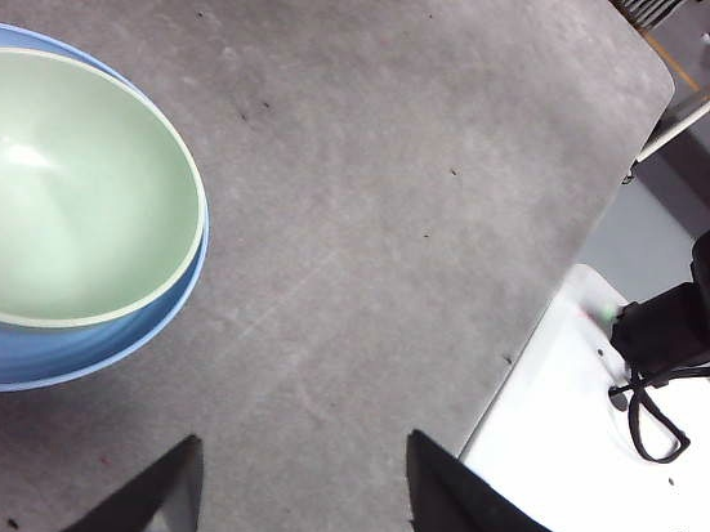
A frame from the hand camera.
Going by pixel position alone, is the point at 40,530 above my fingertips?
No.
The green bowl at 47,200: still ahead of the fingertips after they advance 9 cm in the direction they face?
Yes.
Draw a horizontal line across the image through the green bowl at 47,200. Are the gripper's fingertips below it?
Yes.
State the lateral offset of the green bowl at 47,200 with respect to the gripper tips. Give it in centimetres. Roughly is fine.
It's 13 cm left.
